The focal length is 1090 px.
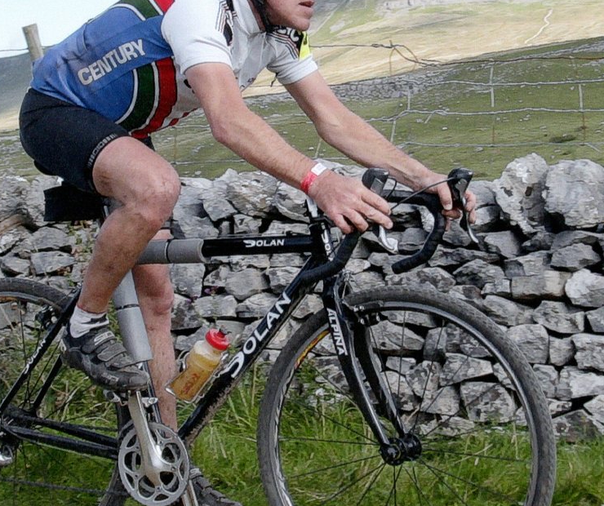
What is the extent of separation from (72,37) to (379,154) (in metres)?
1.15

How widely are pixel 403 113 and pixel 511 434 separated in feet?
12.3

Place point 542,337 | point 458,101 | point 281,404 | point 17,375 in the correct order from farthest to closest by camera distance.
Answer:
point 458,101
point 542,337
point 17,375
point 281,404

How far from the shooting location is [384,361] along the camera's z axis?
4.05m

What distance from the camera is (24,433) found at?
166 inches

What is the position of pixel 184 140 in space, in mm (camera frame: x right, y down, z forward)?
(-3946, -3783, 36640)

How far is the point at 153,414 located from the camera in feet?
12.8

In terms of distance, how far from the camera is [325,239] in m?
3.58

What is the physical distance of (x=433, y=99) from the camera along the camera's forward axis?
87.4ft

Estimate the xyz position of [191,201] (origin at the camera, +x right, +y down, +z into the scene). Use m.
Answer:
(-0.62, -0.29, 6.10)

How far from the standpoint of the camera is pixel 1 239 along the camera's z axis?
6414mm

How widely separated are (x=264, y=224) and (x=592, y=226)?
1704 mm

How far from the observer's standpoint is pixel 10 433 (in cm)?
426

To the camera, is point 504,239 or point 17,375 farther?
point 504,239

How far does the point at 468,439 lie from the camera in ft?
14.6

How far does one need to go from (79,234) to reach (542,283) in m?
2.54

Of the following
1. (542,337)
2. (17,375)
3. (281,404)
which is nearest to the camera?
(281,404)

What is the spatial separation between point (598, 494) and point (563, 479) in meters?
0.14

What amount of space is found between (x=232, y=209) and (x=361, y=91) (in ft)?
52.4

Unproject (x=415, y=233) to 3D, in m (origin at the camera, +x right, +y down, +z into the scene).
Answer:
(0.58, -0.10, 5.59)

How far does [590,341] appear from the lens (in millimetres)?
5358

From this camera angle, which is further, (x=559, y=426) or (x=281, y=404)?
(x=559, y=426)

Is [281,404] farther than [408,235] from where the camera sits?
No
